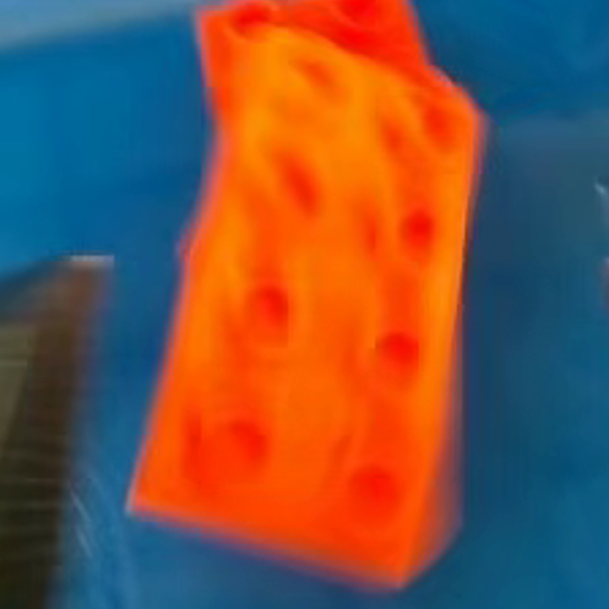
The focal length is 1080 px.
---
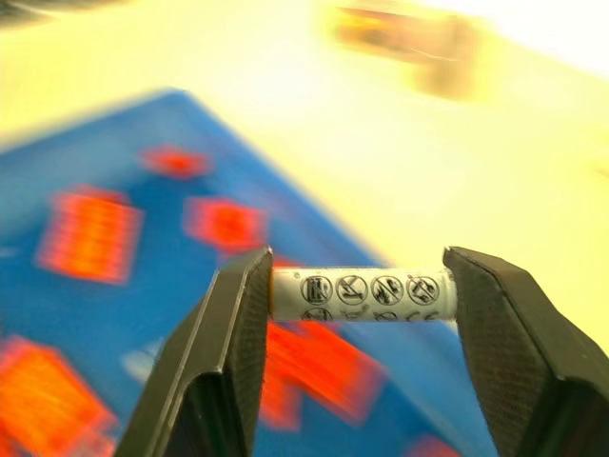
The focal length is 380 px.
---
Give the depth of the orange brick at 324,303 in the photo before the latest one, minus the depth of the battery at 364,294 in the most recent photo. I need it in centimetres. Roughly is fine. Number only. 4
